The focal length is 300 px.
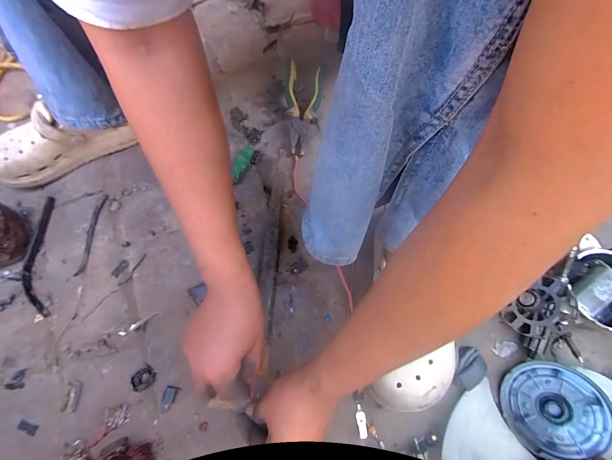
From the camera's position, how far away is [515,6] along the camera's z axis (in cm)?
12.4

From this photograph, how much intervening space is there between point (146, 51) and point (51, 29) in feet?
0.544

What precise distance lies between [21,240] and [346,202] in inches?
20.20

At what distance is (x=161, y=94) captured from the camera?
236mm

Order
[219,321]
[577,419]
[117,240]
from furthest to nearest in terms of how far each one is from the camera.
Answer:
[117,240]
[577,419]
[219,321]

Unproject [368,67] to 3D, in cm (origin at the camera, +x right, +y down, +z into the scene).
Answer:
(3.1, -8.1, 14.8)

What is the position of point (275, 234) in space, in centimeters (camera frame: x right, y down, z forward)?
(-4.4, 0.7, 42.5)

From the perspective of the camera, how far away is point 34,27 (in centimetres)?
28.4

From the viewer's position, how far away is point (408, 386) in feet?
1.053

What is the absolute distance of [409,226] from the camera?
11.49 inches

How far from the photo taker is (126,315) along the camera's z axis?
419mm

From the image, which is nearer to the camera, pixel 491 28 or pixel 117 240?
pixel 491 28

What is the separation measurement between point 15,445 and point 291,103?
61.2 centimetres

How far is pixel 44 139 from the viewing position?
45.1 centimetres

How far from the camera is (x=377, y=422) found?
0.362m

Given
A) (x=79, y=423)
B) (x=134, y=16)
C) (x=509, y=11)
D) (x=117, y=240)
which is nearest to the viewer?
(x=509, y=11)

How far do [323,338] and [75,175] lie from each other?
0.494m

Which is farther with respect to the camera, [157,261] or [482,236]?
[157,261]

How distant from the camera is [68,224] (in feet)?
1.571

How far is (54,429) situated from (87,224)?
280 mm

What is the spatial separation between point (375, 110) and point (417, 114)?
4.5 centimetres

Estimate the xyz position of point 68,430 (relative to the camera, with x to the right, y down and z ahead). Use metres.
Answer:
(-0.302, 0.254, 0.378)

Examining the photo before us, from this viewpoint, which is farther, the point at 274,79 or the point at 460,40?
the point at 274,79
